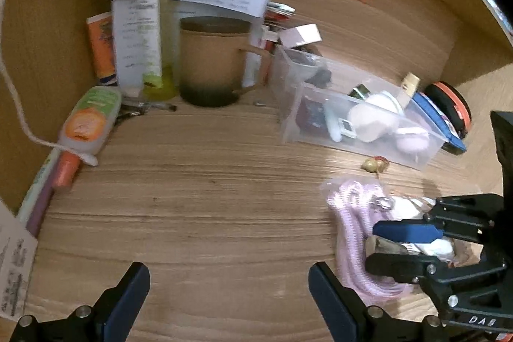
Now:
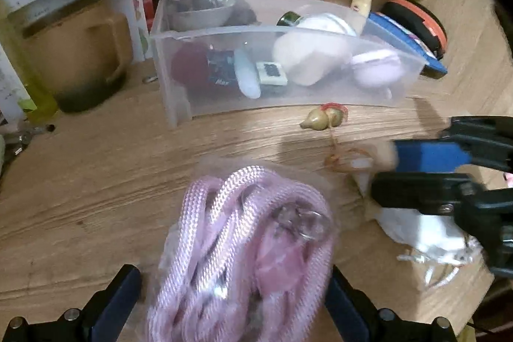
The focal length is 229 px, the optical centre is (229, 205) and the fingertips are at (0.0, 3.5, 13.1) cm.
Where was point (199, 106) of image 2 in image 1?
[302, 135]
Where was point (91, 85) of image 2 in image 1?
[220, 90]
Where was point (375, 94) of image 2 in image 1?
[407, 157]
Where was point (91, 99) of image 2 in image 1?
[213, 101]
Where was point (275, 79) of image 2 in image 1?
[348, 132]
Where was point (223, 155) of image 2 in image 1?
[316, 171]
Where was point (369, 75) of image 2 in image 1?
[406, 143]
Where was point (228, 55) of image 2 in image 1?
[318, 106]
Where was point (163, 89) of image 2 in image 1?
[289, 118]
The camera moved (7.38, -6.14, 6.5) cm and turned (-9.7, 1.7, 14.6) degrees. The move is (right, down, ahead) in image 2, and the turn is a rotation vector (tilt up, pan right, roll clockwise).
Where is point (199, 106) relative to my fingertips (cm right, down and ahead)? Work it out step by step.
In image 1: (302, 135)
Lens distortion: too large to triangulate
Estimated depth ~ 16.0 cm
Right of the camera ~ -2.2 cm
Down from the camera ~ -7.4 cm
Offset = (right, down, depth) - fingertips = (-2.2, -7.4, 16.0) - (0.0, 3.5, 13.1) = (-2.2, -10.9, 2.9) cm
Between the fingers? no
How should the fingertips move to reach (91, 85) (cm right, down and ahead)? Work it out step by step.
In image 1: (220, 90)
Lens distortion: too large to triangulate
Estimated depth ~ 16.5 cm
Right of the camera ~ -13.0 cm
Down from the camera ~ -11.3 cm
Offset = (right, down, depth) - fingertips = (-13.0, -11.3, 16.5) - (0.0, 3.5, 13.1) = (-13.0, -14.8, 3.4) cm
Between the fingers? no
